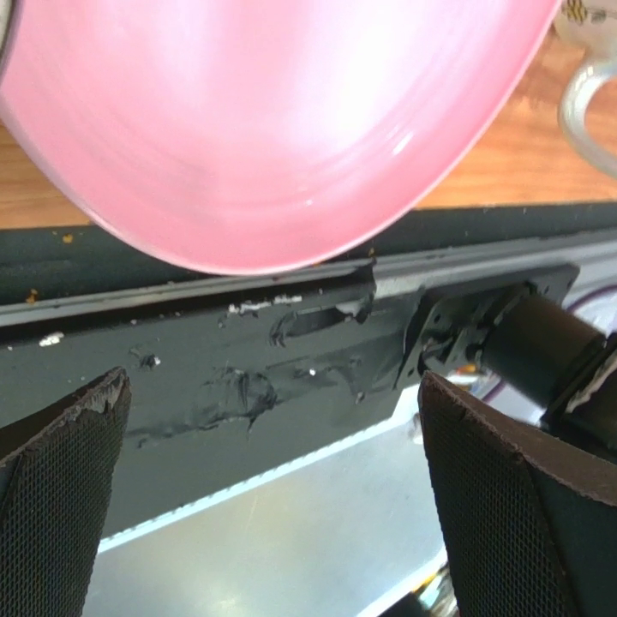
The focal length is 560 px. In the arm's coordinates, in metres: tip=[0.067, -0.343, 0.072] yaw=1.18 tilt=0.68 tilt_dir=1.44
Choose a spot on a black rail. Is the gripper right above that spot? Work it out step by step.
Black rail: at (259, 374)
Spot straight below the gripper: (134, 250)
Gap right in the image ~ 0.041 m
Gap up in the image ~ -0.076 m
Image right, in the arm's axes = (cos(yaw), sin(yaw)) = (cos(1.18), sin(1.18)) = (0.381, 0.925)
Image up, in the arm's axes = (-sin(yaw), cos(yaw)) = (-0.925, 0.381)
Move = gap right * image right + gap up * image up = 0.041 * (0.381, 0.925) + (-0.076) * (-0.925, 0.381) = (0.086, 0.009) m
New position = tip + move = (0.067, -0.343) + (0.086, 0.009) = (0.153, -0.334) m
Length of the move = sqrt(0.086**2 + 0.009**2) = 0.086 m
Lined up (within 0.02 m)? 0.086 >= 0.02, so no
